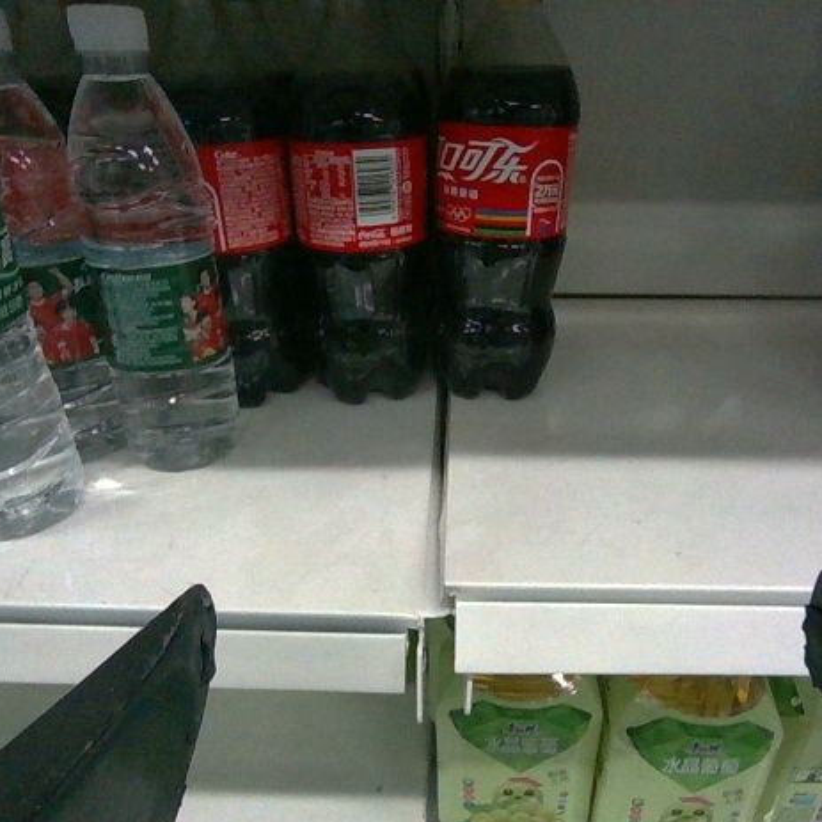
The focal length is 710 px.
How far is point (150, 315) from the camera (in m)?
0.342
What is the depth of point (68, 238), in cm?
34.0
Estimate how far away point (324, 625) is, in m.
0.303
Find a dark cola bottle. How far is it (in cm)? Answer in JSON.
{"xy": [510, 102], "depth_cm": 36.5}
